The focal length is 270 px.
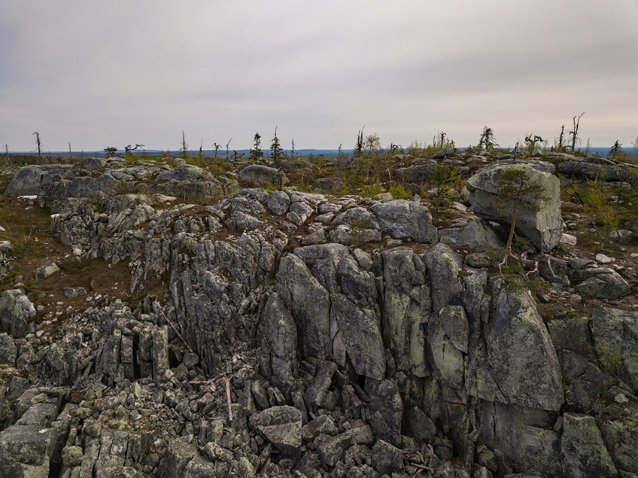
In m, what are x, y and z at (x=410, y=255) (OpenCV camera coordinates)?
(4.86, 0.86, 14.27)

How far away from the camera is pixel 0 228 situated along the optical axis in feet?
74.2

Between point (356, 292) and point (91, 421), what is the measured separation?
42.8 feet

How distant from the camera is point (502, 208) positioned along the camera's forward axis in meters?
14.6

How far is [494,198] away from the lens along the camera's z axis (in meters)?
14.3

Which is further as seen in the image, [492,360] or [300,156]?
[300,156]

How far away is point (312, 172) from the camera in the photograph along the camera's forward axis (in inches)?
1663

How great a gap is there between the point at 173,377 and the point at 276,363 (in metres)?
5.45

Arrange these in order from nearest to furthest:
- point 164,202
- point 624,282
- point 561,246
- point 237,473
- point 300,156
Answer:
point 237,473 → point 624,282 → point 561,246 → point 164,202 → point 300,156

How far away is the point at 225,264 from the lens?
1708 centimetres

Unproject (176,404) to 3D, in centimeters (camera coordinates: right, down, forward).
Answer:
(-686, 796, 1288)

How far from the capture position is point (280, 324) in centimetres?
1432

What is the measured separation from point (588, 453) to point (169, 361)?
62.8 ft

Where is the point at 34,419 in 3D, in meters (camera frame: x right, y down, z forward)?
(-12.06, 7.65, 11.35)

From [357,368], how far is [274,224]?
1082 cm

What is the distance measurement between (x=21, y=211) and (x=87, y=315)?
1966 cm

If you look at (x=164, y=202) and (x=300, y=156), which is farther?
(x=300, y=156)

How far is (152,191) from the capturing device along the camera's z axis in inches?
1086

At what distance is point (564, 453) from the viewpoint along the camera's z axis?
408 inches

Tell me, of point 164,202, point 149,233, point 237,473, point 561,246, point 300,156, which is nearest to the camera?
point 237,473

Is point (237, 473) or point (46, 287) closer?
point (237, 473)

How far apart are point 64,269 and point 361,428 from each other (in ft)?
75.4

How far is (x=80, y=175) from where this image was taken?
3038 centimetres
